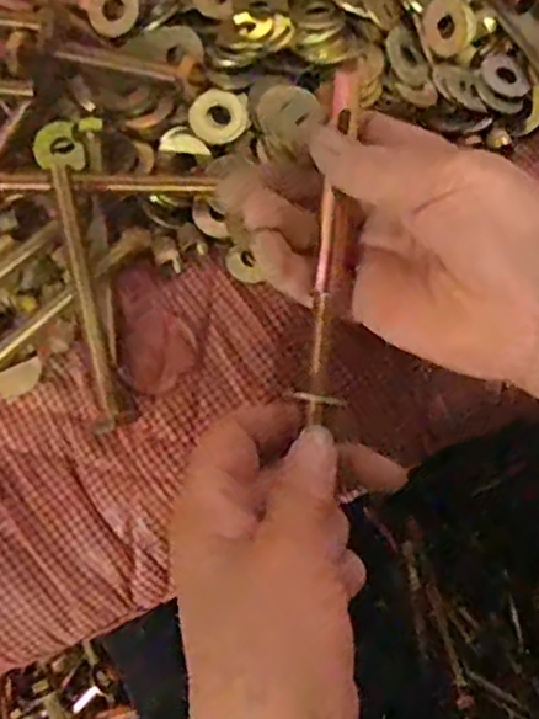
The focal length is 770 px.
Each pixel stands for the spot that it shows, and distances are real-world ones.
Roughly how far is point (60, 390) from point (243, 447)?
9.8 centimetres

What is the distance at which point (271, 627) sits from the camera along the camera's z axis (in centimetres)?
21.8

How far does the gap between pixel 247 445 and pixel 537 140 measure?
199mm

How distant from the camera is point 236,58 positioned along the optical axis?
0.34m

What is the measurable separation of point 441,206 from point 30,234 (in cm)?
18.2

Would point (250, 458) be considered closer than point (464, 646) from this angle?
Yes

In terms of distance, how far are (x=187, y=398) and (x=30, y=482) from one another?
0.07 m

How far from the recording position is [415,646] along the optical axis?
44.0 centimetres

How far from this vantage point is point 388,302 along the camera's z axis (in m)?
0.28

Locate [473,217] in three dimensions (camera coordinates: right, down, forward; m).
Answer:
(0.065, -0.045, 0.246)

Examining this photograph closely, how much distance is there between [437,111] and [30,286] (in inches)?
7.65

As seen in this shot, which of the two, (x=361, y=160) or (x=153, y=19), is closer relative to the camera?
(x=361, y=160)

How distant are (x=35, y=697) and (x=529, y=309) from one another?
46.9 cm

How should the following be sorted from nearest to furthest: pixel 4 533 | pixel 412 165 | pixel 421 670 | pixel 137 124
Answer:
pixel 412 165 < pixel 4 533 < pixel 137 124 < pixel 421 670

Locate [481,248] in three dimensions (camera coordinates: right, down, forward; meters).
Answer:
(0.069, -0.036, 0.248)

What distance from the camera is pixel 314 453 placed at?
0.27 metres

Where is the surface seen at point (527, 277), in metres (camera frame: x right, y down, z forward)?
(0.082, -0.026, 0.243)

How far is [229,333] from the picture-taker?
0.33 metres

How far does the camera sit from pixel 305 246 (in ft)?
0.95

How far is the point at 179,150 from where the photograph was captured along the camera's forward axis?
0.33 meters

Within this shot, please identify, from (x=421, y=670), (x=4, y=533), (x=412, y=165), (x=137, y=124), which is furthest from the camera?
(x=421, y=670)

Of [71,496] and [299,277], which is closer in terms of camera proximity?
[299,277]

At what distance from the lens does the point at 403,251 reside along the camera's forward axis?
0.29 metres
